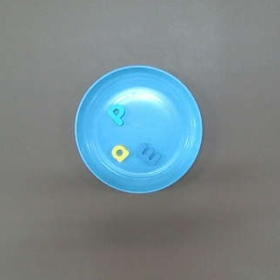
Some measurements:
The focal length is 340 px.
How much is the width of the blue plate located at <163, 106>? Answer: approximately 7.8 inches
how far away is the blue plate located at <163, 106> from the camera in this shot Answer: approximately 21.1 inches
